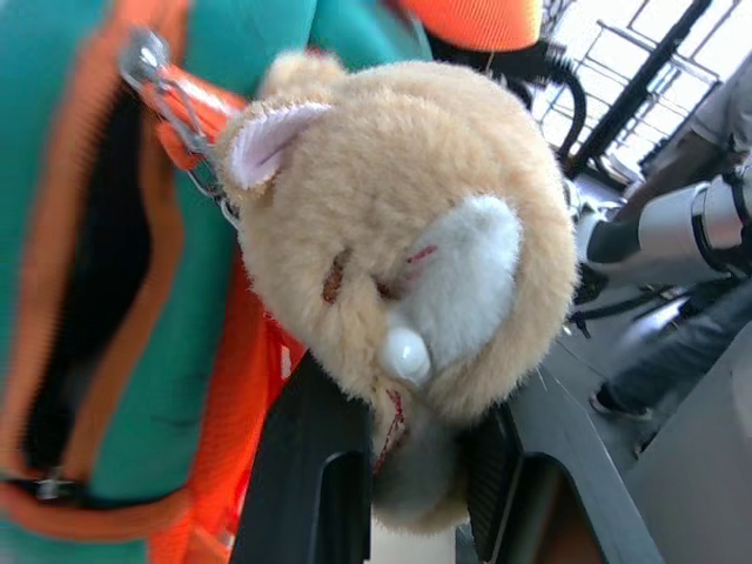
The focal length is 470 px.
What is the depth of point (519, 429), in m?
0.06
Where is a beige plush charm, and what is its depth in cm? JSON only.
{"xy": [395, 188], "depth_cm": 6.2}
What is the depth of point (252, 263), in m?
0.07
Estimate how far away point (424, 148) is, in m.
0.06
